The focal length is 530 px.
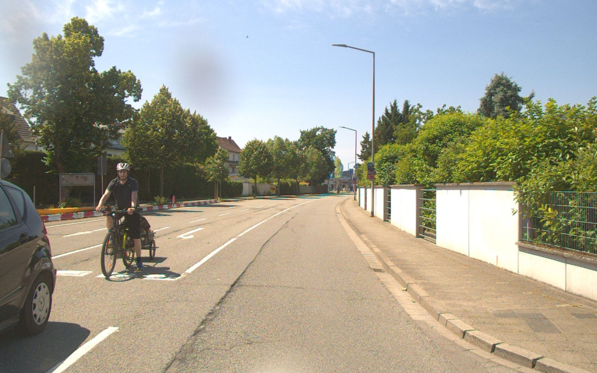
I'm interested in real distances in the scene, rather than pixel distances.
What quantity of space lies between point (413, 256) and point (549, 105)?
14.0 feet

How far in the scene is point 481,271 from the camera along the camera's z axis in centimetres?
961

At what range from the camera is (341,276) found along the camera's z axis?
971 cm

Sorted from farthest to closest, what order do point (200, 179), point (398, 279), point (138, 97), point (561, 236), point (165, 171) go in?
1. point (200, 179)
2. point (165, 171)
3. point (138, 97)
4. point (398, 279)
5. point (561, 236)

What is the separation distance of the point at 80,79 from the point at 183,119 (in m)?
13.2

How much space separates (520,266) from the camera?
9244 mm

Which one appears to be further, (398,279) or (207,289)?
(398,279)

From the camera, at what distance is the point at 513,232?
31.4 ft

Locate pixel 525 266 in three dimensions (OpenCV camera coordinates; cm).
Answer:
(386, 130, 901)

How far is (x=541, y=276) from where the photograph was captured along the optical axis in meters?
8.61

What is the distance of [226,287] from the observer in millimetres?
8294

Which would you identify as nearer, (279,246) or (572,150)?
(572,150)

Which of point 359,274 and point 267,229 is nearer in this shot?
point 359,274

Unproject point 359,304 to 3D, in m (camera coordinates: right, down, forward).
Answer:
(0.86, 1.57, 7.42)

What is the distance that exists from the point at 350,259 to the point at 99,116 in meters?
25.5

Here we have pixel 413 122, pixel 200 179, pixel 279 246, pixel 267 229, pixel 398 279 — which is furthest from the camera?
pixel 413 122

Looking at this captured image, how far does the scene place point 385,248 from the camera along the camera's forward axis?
43.4ft

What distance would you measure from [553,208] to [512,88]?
49.5m

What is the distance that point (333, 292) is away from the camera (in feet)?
26.7

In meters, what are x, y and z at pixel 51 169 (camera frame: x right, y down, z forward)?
(-16.71, -1.09, 35.80)

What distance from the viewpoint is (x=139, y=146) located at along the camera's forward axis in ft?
139

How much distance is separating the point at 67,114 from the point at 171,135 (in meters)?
14.1

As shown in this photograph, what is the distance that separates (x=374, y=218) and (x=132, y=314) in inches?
802
